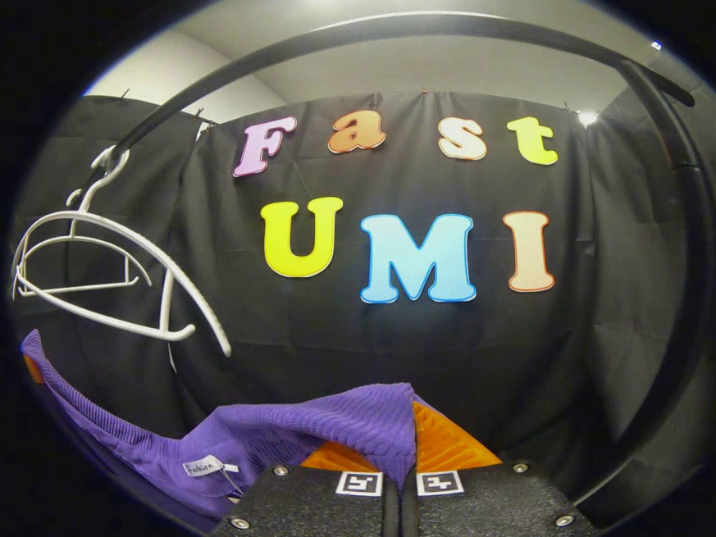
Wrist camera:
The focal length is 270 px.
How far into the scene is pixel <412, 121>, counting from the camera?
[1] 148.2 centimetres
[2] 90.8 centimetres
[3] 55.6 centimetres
2
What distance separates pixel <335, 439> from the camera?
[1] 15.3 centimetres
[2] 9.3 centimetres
2
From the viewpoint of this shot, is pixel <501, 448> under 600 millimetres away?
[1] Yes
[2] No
2
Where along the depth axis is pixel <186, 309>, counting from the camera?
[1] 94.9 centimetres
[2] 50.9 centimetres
1
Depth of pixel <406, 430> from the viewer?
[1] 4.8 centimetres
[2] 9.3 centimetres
2
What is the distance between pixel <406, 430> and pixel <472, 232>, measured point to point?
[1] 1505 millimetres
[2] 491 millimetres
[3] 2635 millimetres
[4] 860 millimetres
4
